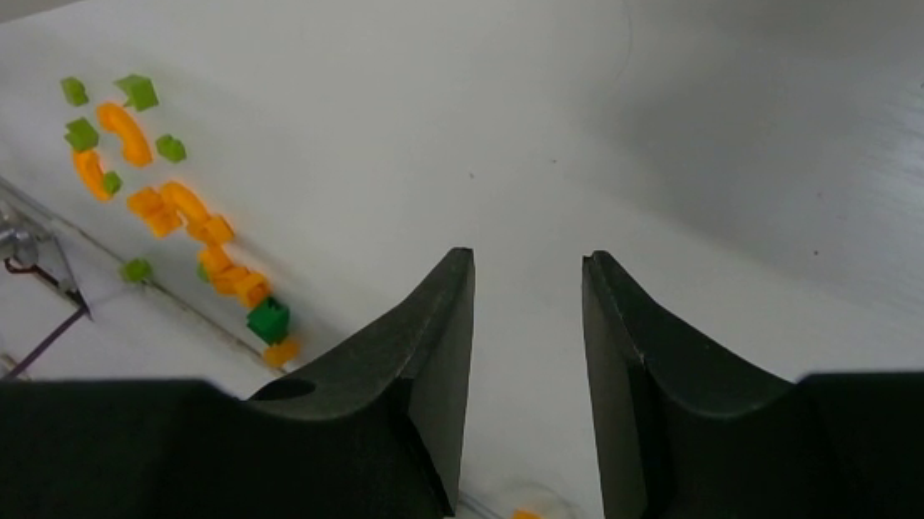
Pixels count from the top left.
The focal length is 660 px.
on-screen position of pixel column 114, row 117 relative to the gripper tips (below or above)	above
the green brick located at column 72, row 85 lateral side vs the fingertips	left
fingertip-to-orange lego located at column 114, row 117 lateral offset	25.2 cm left
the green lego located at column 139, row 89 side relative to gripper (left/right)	left
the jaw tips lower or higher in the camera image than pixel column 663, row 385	higher
